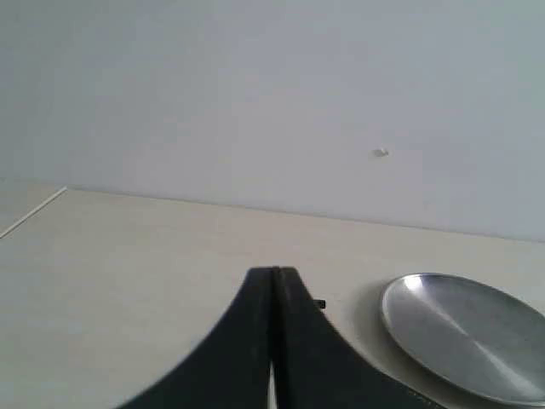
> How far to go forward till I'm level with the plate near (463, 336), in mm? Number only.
272
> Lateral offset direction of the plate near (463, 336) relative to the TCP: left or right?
right
